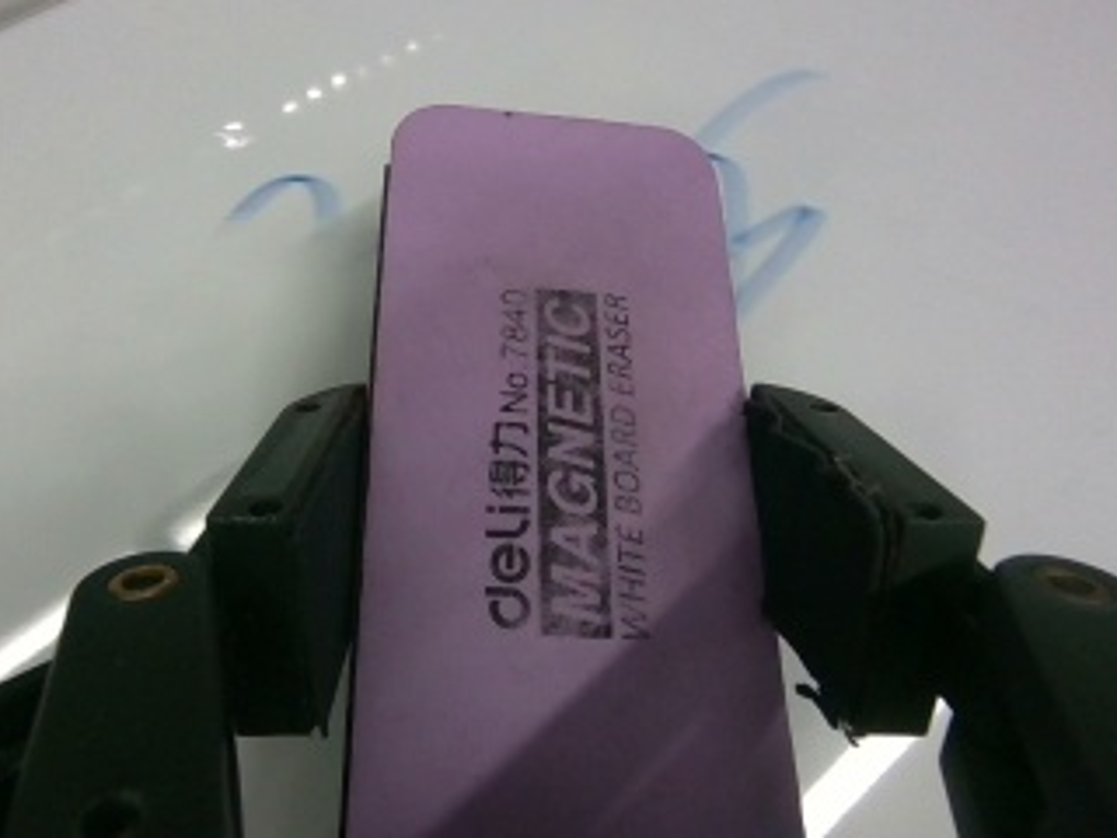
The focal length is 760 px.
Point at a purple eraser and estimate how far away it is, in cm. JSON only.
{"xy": [570, 686], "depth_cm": 7.8}
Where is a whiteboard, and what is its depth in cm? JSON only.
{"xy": [61, 232], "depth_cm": 13.9}
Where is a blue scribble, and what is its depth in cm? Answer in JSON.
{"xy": [319, 186], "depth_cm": 14.6}
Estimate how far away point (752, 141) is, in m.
0.157
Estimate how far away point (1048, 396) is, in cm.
14.0
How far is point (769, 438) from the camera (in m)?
0.085
